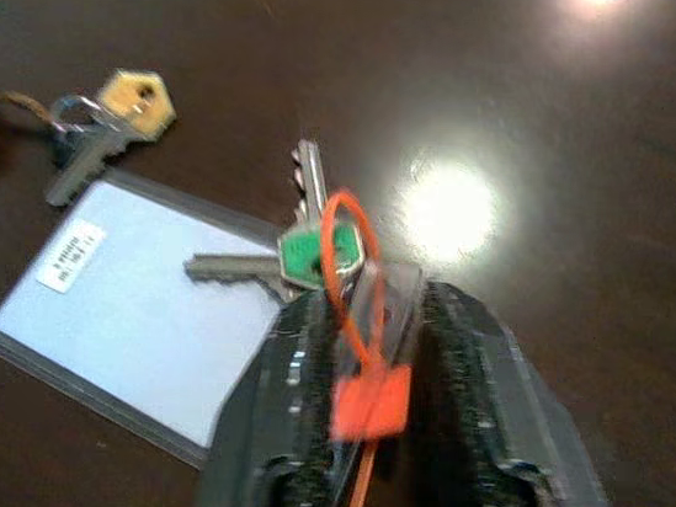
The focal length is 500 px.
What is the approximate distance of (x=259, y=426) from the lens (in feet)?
0.236

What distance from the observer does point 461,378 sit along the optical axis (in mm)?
80

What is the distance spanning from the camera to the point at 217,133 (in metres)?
0.150

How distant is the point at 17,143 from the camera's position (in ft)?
0.524

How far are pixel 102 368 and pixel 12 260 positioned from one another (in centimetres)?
4.7

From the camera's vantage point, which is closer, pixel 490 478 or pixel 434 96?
pixel 490 478

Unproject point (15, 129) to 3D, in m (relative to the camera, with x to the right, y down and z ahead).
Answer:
(-0.107, -0.041, 0.162)

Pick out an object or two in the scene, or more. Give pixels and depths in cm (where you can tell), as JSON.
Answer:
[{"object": "tan-headed key", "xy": [139, 97], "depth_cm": 15.1}, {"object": "laminated white card", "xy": [137, 307], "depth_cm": 13.2}, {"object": "green-headed key", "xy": [320, 252]}]

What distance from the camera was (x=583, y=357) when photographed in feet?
0.379

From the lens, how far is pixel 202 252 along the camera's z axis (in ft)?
0.446

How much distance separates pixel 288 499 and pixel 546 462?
0.033 m

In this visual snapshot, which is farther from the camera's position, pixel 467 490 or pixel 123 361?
pixel 123 361

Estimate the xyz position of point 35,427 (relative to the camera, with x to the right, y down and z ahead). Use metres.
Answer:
(-0.076, 0.043, 0.123)

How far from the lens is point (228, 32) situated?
16.3cm

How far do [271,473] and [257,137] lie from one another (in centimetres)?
10.5

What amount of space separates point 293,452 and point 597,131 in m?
0.120

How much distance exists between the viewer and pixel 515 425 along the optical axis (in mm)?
70
